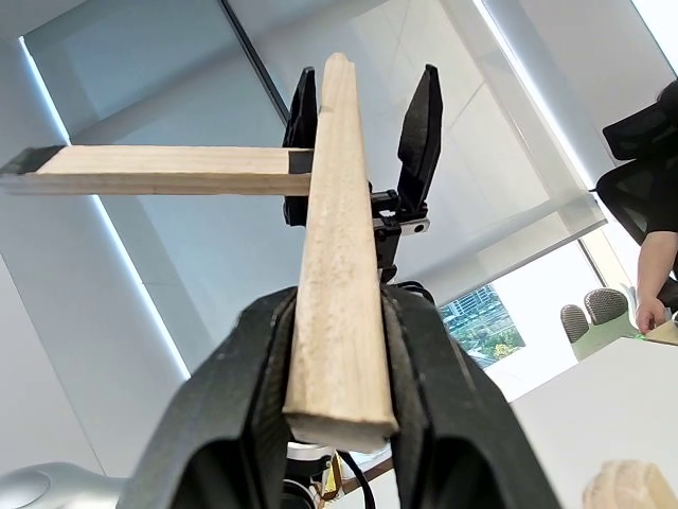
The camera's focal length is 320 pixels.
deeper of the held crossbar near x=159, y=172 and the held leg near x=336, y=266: the held crossbar
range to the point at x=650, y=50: 129.2 cm
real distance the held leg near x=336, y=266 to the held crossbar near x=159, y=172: 10.5 cm
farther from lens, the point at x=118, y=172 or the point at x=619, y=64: the point at x=619, y=64
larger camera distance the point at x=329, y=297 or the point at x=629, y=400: the point at x=629, y=400
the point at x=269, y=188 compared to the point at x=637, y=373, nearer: the point at x=269, y=188
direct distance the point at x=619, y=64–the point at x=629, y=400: 151.4 cm
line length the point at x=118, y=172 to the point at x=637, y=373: 71.7 cm
